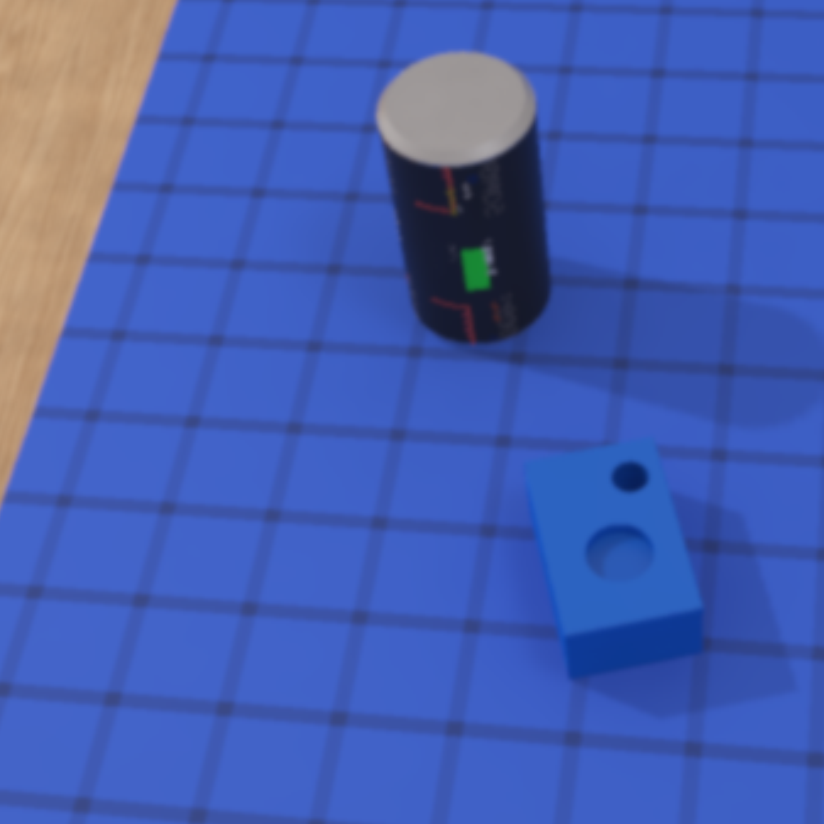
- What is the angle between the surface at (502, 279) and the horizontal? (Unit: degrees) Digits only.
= 90
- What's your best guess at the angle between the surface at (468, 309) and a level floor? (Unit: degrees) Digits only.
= 90
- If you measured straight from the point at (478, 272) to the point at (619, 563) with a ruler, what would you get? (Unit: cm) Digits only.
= 15
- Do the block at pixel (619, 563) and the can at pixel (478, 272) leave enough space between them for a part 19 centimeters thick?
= no
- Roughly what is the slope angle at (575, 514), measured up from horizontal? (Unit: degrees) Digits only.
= 0
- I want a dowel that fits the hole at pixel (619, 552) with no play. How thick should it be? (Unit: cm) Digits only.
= 3
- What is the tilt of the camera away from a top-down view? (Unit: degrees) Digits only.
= 38
